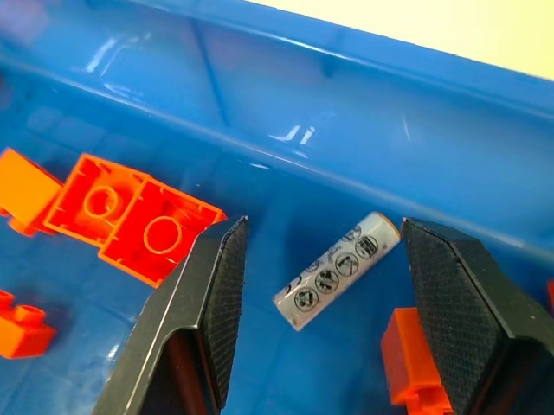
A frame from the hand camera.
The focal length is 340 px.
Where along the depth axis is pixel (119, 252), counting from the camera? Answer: ~12.5 cm
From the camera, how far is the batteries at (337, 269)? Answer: ~12.6 cm
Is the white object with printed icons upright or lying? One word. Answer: Lying
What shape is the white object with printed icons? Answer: A small cylinder
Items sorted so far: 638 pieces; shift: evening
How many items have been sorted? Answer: 638 pieces
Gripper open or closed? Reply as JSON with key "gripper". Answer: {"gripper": "open"}
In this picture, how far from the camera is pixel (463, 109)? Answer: ~8.2 cm
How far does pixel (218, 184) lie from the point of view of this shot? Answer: ~14.9 cm
